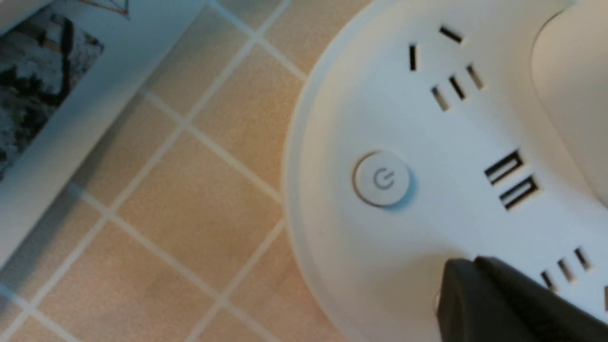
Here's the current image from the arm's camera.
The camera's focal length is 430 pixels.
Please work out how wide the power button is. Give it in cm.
about 1.5cm

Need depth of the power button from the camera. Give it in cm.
about 11.3cm

